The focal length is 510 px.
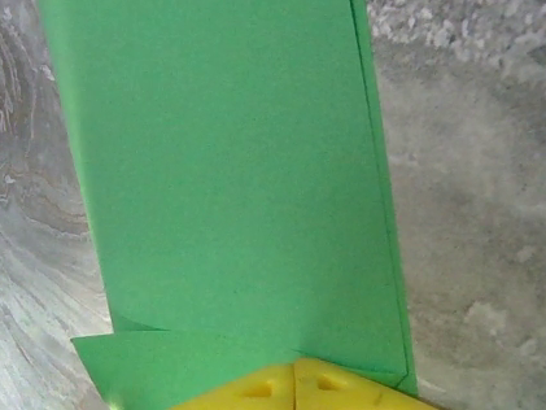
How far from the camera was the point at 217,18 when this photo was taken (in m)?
0.091

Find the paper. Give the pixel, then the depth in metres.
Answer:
[223,117], 0.096 metres

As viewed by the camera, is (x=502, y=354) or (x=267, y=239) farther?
(x=267, y=239)

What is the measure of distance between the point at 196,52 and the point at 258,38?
0.018 m

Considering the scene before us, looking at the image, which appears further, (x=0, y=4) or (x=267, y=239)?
(x=0, y=4)

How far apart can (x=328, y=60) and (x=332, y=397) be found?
0.051 m

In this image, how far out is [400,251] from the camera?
0.244 feet

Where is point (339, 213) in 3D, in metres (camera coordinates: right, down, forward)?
(0.011, 0.001, 0.081)

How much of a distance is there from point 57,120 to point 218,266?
0.268 ft

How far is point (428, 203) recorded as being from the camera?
6.9 centimetres

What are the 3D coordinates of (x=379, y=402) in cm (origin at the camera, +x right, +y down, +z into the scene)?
(1.5, 2.9, 7.3)

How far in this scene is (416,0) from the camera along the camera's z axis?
0.211 ft

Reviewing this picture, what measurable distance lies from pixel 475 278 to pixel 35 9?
0.146 meters

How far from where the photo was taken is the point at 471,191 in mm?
64

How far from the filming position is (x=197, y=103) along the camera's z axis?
0.331 ft

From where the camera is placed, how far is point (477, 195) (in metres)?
0.064

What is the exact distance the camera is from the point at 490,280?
6.5 cm

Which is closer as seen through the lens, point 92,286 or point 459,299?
point 459,299
